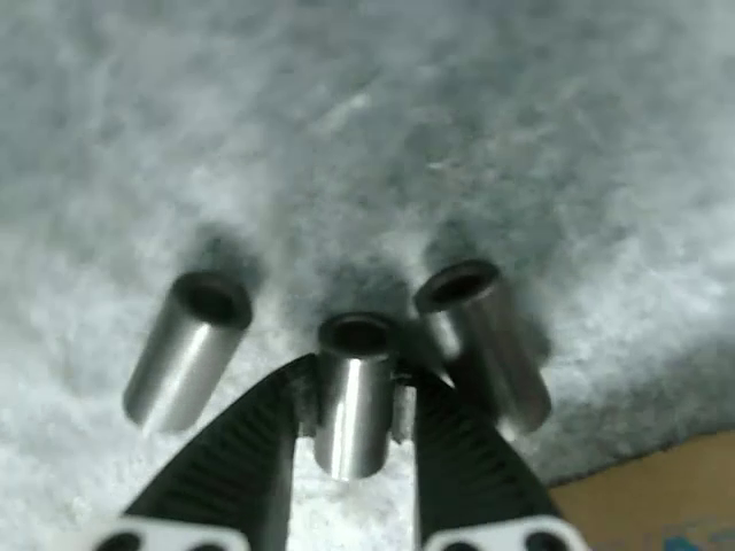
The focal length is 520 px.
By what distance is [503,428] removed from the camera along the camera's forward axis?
0.105 metres

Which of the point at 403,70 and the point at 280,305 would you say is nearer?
the point at 403,70

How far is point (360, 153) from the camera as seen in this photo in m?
0.097

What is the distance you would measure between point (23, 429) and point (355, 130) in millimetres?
118

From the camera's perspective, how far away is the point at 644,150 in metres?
0.094

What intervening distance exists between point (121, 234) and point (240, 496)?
6.0cm

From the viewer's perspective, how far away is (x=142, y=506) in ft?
0.253

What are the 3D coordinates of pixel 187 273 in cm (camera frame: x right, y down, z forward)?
(-4.0, 0.0, 10.9)

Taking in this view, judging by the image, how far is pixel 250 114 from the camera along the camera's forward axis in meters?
0.095

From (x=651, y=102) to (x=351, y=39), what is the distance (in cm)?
5.3

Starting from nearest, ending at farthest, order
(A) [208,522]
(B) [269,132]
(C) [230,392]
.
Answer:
1. (A) [208,522]
2. (B) [269,132]
3. (C) [230,392]

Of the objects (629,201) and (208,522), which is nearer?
(208,522)

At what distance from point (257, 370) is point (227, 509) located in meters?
0.044

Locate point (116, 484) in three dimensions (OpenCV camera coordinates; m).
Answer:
(-0.072, 0.057, 0.142)

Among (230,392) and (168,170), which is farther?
(230,392)

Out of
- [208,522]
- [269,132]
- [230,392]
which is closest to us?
[208,522]

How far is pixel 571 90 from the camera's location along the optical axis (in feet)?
0.296

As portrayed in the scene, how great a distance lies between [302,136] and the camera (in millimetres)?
97

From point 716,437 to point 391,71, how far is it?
0.352 ft

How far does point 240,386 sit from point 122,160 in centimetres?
5.6

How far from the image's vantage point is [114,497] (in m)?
0.144

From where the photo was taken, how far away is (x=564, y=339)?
0.112 meters

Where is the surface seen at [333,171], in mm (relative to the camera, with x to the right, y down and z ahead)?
(-9, -20, 99)
